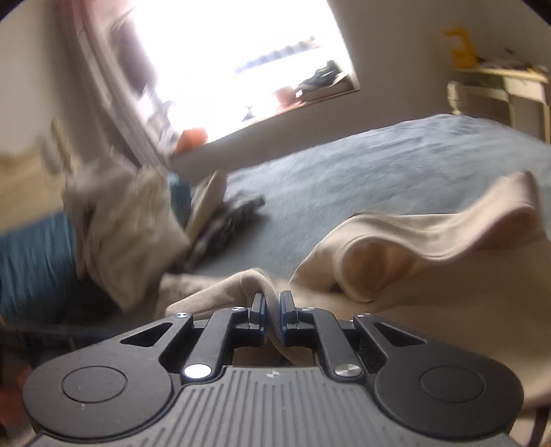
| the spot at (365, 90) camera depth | 127.9cm |
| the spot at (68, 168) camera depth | 110.6cm |
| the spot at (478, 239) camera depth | 14.6cm |
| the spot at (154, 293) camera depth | 47.3cm |
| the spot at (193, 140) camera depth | 164.3cm |
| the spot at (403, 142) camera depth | 63.9cm |
